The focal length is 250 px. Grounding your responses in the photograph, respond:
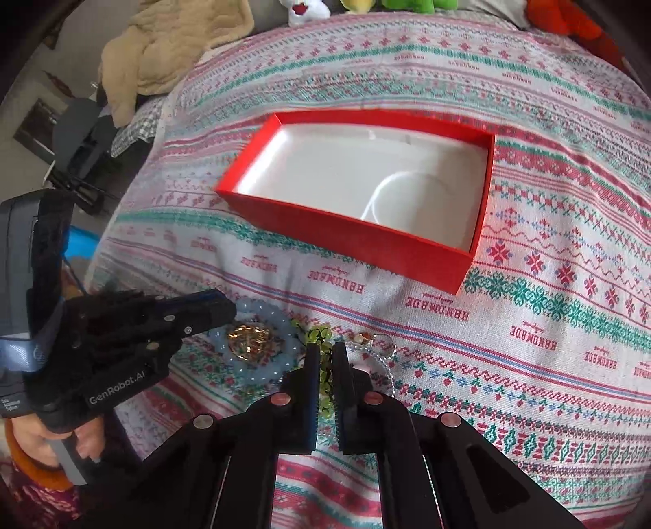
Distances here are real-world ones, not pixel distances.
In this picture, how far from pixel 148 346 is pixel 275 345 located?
0.09 m

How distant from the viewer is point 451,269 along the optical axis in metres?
0.11

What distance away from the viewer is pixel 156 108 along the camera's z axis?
0.58 metres

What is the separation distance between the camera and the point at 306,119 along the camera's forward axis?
177 mm

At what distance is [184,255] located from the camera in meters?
0.23

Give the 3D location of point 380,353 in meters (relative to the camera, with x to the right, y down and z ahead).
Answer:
(0.034, 0.043, 0.153)

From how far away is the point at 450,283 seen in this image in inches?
5.17

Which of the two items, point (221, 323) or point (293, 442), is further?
point (221, 323)

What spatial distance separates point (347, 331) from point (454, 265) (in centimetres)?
8.3

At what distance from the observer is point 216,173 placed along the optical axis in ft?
0.79

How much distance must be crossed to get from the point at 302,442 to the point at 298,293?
123mm

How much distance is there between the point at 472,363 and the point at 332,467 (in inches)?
4.33

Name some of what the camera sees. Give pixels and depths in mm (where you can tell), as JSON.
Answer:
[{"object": "red box", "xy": [350, 240], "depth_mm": 144}, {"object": "pale blue bead bracelet", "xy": [261, 368]}, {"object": "cloth", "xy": [529, 309], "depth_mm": 121}]

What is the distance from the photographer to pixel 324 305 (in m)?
0.17

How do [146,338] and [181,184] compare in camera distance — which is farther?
[181,184]

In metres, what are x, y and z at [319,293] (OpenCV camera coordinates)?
(-0.005, 0.005, 0.172)

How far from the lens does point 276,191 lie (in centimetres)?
17.1

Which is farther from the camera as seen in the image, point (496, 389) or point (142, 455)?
point (142, 455)
